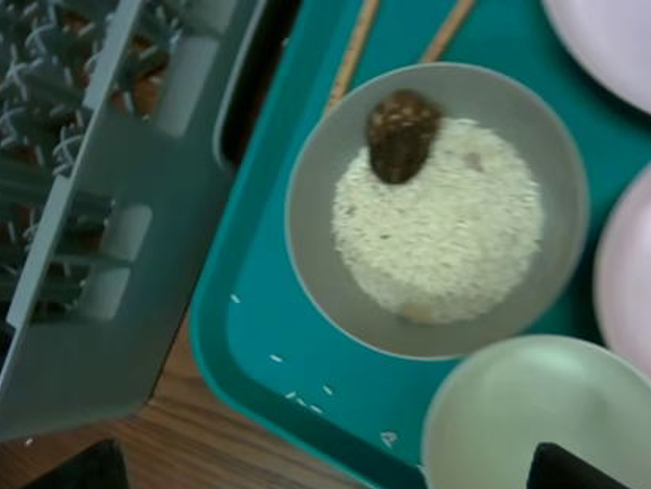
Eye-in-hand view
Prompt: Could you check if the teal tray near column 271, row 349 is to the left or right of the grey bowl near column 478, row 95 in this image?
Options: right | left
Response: left

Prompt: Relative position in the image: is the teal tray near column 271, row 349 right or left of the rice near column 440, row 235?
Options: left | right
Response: left

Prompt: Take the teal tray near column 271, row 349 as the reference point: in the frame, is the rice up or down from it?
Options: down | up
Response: up

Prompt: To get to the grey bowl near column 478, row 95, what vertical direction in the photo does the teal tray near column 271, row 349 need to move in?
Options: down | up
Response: up

